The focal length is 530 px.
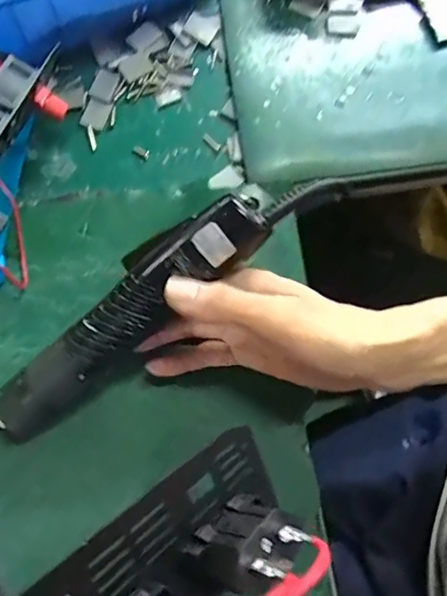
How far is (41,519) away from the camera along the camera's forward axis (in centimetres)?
34.0

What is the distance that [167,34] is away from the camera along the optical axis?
0.40 meters

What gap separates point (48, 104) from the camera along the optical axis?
0.36 meters

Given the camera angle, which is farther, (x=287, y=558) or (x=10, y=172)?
(x=10, y=172)

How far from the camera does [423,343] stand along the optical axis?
0.30 m

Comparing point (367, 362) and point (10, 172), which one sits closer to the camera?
point (367, 362)

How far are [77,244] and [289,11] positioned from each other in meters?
0.24

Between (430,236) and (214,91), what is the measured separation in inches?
28.27

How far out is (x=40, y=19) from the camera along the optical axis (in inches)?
13.80

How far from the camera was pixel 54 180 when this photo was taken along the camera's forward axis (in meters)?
0.39

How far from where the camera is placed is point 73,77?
0.39 m

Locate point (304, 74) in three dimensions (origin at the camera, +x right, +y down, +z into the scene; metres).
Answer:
(0.061, -0.169, 0.387)

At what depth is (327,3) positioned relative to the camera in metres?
0.39

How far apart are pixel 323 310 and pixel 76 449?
0.610ft

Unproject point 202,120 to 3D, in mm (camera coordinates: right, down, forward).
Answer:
(-16, -134, 388)

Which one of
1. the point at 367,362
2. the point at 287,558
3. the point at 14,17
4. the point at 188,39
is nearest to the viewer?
the point at 287,558

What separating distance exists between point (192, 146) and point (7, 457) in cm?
24.8

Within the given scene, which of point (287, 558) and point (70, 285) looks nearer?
point (287, 558)

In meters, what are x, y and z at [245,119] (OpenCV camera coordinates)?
(0.016, -0.132, 0.381)

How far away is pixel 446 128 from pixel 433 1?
10.4 cm

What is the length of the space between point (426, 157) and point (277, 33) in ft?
0.53

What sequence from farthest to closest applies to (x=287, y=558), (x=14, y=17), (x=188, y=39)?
(x=188, y=39)
(x=14, y=17)
(x=287, y=558)

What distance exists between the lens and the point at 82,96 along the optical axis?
393mm
